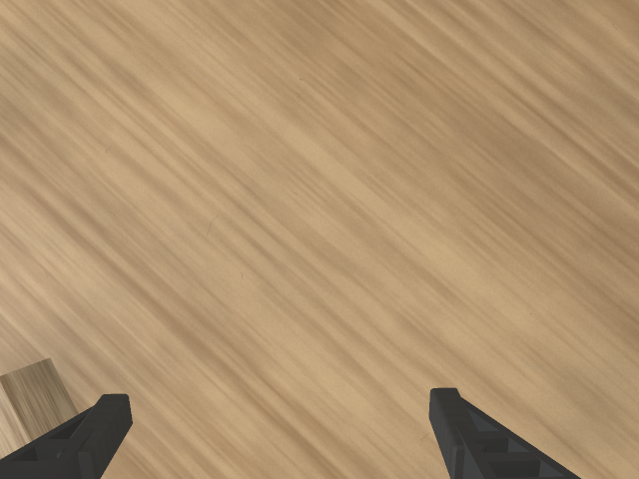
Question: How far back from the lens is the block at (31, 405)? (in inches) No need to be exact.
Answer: 8

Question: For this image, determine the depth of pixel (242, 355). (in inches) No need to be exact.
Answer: 8

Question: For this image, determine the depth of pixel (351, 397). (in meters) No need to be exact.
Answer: 0.20

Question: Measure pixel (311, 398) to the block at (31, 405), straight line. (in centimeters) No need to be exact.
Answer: 12

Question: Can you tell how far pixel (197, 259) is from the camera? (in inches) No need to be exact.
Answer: 8

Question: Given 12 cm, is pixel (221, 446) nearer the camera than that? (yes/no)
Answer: no

